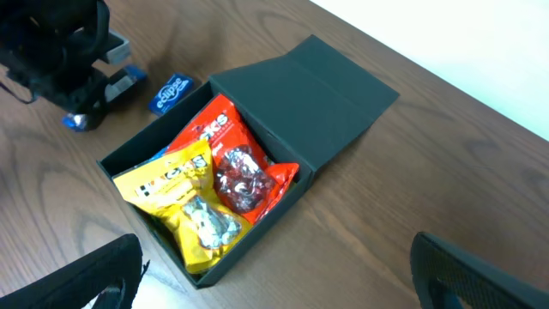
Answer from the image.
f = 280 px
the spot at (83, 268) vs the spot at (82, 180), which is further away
Probably the spot at (82, 180).
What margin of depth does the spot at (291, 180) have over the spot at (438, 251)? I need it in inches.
I'd say 11.7 in.
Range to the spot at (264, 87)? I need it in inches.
About 16.2 in from the camera.
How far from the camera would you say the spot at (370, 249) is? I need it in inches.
14.7 in, roughly.
